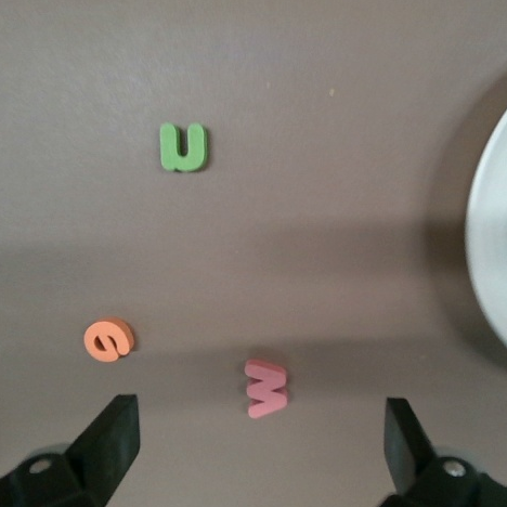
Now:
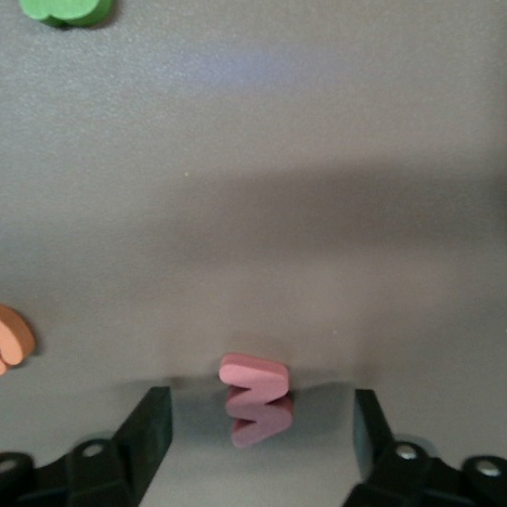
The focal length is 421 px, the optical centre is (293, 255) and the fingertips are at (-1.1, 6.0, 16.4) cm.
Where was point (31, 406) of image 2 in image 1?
[128, 382]
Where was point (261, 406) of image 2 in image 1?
[268, 392]
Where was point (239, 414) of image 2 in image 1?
[255, 396]
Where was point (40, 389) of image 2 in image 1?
[134, 371]
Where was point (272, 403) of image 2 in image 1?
[275, 390]
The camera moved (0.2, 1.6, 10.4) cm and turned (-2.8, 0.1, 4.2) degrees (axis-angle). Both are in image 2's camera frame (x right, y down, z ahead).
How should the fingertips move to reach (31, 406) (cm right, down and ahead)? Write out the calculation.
Match in image 1: (128, 382)
Lens distortion: small
Without the rotation = (128, 382) rotated by (2.8, -0.1, -4.2) degrees = (138, 371)
Parallax in x = 138 - 31 = 107 px
Pixels from centre = 138 - 293 = -155 px
Depth = (focal length * move right - pixels from centre * move ahead) / parallax = (421 * 0.2 - (-155) * 10.4) / 107 = (84.2 - (-1612)) / 107 = 1696.2 / 107 = 15.9 cm
Right of the camera = (x - centre x) * depth / focal length = (31 - 293) * 15.9 / 421 = -9.9 cm
Down from the camera = (y - centre y) * depth / focal length = (406 - 255) * 15.9 / 421 = 5.7 cm
Offset = (right, down, depth) - fingertips = (-9.9, 5.7, 15.9) - (-1.1, 6.0, 16.4) = (-8.8, -0.3, -0.5) cm
Between the fingers? no
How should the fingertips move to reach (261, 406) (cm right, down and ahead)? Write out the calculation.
Match in image 1: (268, 392)
Lens distortion: small
Without the rotation = (268, 392) rotated by (2.8, -0.1, -4.2) degrees = (277, 371)
Parallax in y = 371 - 406 = -35 px
Pixels from centre = 371 - 255 = 116 px
Depth = (focal length * move down - pixels from centre * move ahead) / parallax = (421 * 1.6 - 116 * 10.4) / (-35) = (673.6 - 1206.4) / (-35) = -532.8 / (-35) = 15.2 cm
Right of the camera = (x - centre x) * depth / focal length = (261 - 293) * 15.2 / 421 = -1.2 cm
Down from the camera = (y - centre y) * depth / focal length = (406 - 255) * 15.2 / 421 = 5.5 cm
Offset = (right, down, depth) - fingertips = (-1.2, 5.5, 15.2) - (-1.1, 6.0, 16.4) = (-0.1, -0.5, -1.2) cm
Between the fingers? yes
